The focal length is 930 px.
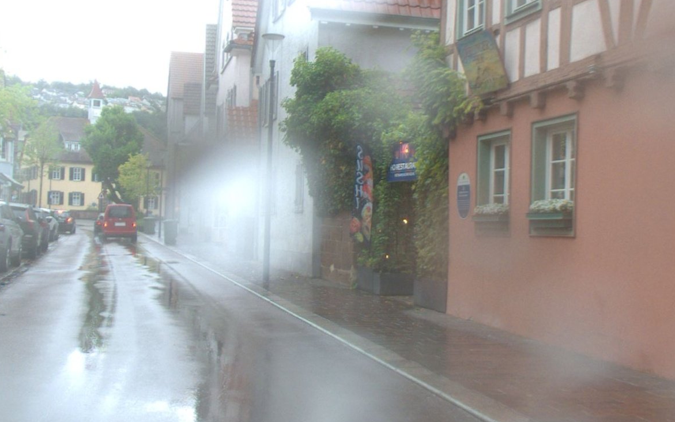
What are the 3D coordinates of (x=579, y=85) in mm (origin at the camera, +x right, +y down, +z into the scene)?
(2657, -1314, 10267)

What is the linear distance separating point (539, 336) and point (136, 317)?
18.5 feet

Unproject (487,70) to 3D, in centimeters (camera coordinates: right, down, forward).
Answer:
(193, -173, 1203)

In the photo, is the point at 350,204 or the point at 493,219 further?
the point at 350,204

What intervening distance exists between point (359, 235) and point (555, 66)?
7.71 meters

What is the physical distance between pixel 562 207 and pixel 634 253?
143cm

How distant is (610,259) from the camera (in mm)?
9694

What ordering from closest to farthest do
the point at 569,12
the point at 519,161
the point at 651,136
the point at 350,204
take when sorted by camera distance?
the point at 651,136 < the point at 569,12 < the point at 519,161 < the point at 350,204

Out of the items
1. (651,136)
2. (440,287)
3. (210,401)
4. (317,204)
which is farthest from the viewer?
(317,204)

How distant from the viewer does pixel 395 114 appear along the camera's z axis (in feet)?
58.9

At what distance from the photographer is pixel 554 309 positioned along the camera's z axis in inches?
428

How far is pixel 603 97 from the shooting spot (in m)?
9.94

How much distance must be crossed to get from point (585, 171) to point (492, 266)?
2659mm

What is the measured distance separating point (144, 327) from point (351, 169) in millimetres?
7197

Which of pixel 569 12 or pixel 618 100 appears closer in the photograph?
pixel 618 100

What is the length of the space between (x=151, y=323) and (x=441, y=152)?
202 inches

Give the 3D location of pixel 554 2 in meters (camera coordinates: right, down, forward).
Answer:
(2.53, -2.31, 10.83)

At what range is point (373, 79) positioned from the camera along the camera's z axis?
1934 cm

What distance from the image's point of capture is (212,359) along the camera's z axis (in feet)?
30.8

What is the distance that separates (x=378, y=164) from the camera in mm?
17622

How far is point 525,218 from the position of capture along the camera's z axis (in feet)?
37.9

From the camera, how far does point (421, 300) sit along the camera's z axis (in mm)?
14967

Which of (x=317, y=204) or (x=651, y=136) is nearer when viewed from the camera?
(x=651, y=136)
